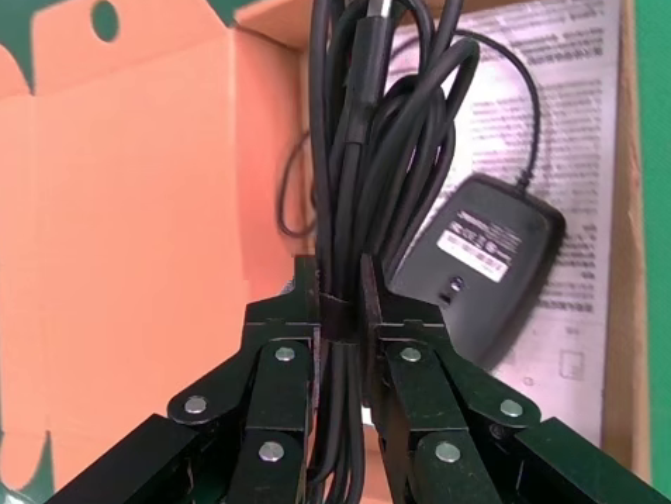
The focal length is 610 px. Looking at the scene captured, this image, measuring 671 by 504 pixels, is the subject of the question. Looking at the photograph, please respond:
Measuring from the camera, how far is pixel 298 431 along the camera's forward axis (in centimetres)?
9.8

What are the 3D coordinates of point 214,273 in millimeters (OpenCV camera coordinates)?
(-66, 12, 332)

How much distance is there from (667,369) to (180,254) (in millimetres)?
246

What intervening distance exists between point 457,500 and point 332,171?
9.7cm

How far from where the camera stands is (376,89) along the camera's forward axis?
0.156m

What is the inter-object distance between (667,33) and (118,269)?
1.022 feet

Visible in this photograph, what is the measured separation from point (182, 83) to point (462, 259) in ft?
0.599

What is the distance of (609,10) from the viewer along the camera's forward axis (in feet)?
0.834

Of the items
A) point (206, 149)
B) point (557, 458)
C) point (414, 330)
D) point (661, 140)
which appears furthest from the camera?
point (206, 149)

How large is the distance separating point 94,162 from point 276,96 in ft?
0.454

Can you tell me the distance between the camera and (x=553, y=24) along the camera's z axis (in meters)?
0.266

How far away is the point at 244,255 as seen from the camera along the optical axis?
1.050 ft

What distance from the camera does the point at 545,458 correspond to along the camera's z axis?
0.096 meters

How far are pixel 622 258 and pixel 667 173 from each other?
0.038 meters

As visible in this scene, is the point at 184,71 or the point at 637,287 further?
the point at 184,71

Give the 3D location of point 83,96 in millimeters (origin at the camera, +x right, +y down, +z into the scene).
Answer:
(-165, -102, 393)

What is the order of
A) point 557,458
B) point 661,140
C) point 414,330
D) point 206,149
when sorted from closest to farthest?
1. point 557,458
2. point 414,330
3. point 661,140
4. point 206,149

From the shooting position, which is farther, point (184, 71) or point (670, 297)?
point (184, 71)

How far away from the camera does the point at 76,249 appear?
401 millimetres

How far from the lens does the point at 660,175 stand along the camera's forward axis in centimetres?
25.1

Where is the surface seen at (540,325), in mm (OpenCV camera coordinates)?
(91, 33, 276)

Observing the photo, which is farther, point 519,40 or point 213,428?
point 519,40

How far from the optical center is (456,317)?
0.280 m
